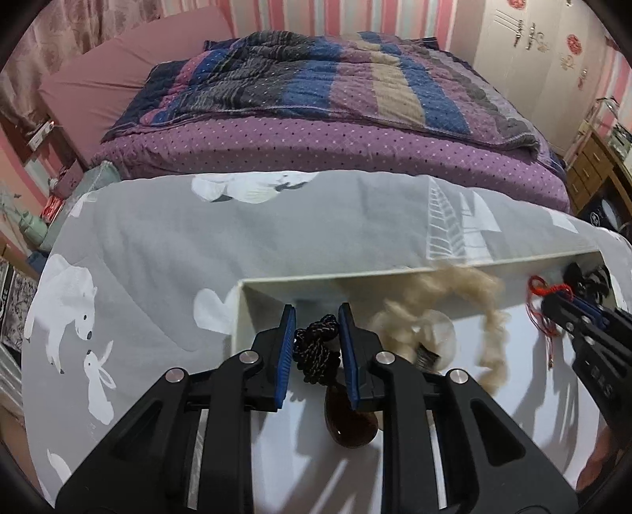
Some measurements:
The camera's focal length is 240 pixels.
Q1. From this vantage point, how far off is the spot at (324, 458)?
a) 9.3 cm
b) 13.9 cm
c) 6.2 cm
d) 20.9 cm
A1. a)

Q2. Which is farther out, the dark brown oval pendant at (350, 425) or the spot at (470, 151)?
a) the spot at (470, 151)
b) the dark brown oval pendant at (350, 425)
A2. a)

Q3. Work out how far the spot at (322, 432) is from the camera's viewpoint.
a) 2.8 cm
b) 10.1 cm
c) 5.4 cm
d) 19.0 cm
A3. b)

Q4. Please tell me the depth of the spot at (448, 206) as seen from the camera.
a) 8.7 cm
b) 16.8 cm
A4. b)

Q5. From the camera, how far is the spot at (390, 360)?
a) 7.3 cm
b) 14.1 cm
c) 27.1 cm
A5. a)

